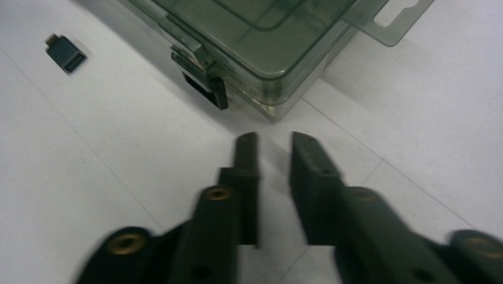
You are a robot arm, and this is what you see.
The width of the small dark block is 1.5 cm.
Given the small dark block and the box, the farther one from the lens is the small dark block.
